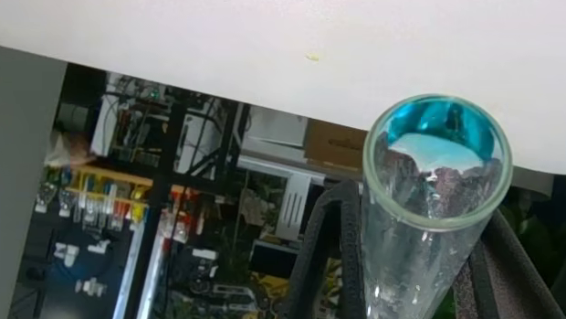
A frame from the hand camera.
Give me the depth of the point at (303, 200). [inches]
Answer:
~116.0 inches
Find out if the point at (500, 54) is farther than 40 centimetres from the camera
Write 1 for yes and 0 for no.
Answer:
0
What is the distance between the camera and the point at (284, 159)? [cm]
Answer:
~278.7 centimetres
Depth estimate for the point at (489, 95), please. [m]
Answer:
~0.330 metres
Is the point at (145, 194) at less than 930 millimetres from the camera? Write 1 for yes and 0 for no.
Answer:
0
